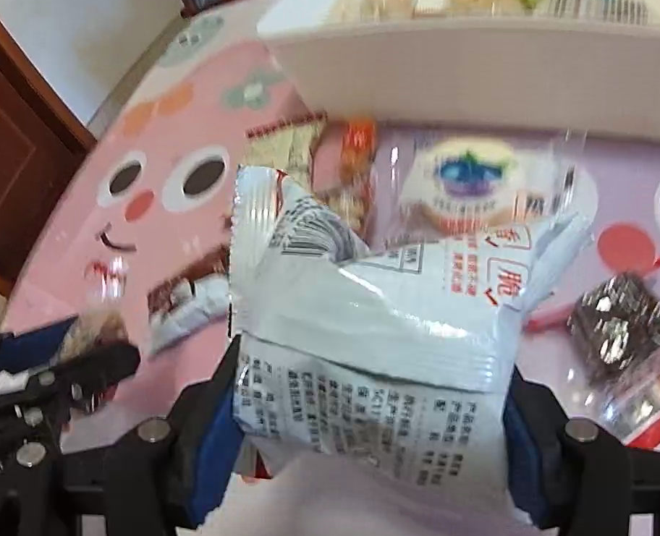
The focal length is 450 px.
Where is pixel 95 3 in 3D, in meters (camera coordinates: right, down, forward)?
(-1.289, -1.354, 1.797)

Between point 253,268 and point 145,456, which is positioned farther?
point 253,268

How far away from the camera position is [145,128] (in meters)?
0.44

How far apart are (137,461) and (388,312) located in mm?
59

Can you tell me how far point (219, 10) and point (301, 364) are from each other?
2.074 feet

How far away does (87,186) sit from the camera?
42.8cm

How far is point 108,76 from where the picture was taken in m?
2.02

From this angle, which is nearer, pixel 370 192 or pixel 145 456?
pixel 145 456

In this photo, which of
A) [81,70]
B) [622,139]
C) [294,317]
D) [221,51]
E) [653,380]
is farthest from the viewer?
[81,70]

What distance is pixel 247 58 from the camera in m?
0.43

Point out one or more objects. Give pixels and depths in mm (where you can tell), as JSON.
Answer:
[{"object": "round blueberry-print packet", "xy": [468, 177], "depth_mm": 209}, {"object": "white printed snack bag", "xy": [379, 309], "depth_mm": 92}, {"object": "clear red-edged bag", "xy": [628, 315]}, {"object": "white storage bin", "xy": [509, 69], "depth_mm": 209}]

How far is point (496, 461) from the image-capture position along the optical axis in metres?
0.08

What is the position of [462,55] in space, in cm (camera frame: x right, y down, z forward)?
(7.1, -11.5, 21.3)

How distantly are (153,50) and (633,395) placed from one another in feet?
8.93

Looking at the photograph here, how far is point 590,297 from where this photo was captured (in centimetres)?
17.4

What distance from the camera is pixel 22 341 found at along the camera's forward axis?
7.02 inches

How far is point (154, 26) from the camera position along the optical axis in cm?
220.3

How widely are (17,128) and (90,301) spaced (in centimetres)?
207.9
